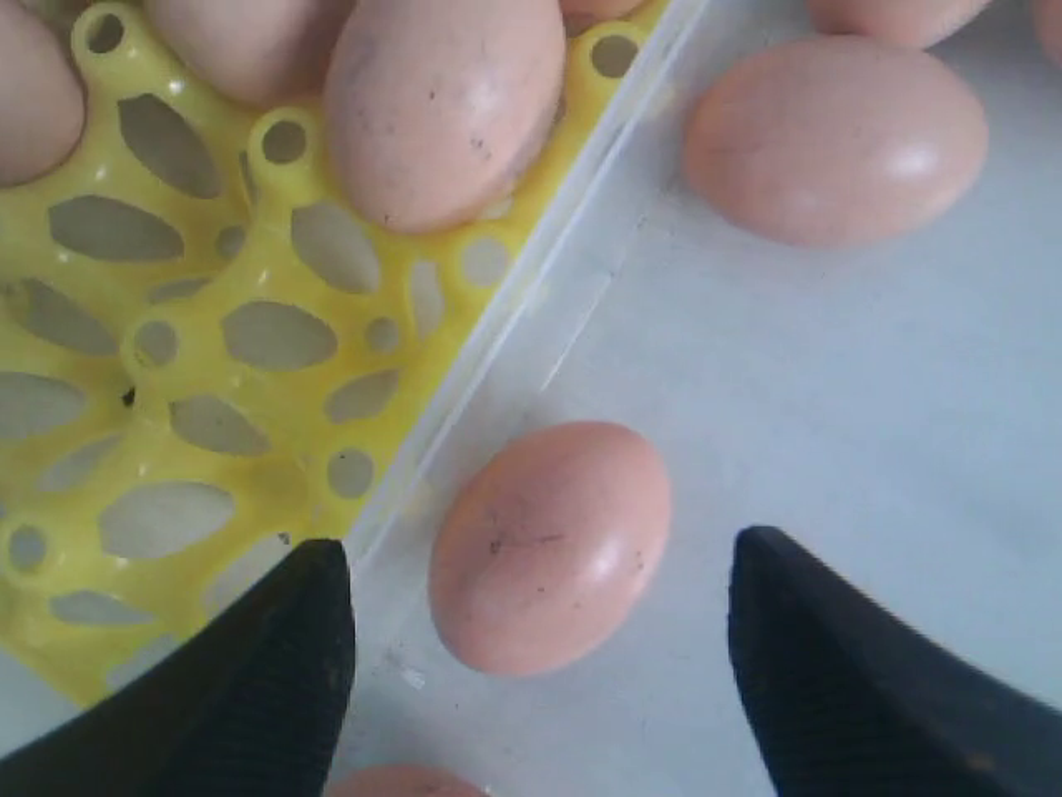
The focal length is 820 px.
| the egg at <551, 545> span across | 4.3 cm. |
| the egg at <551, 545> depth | 15.6 cm. |
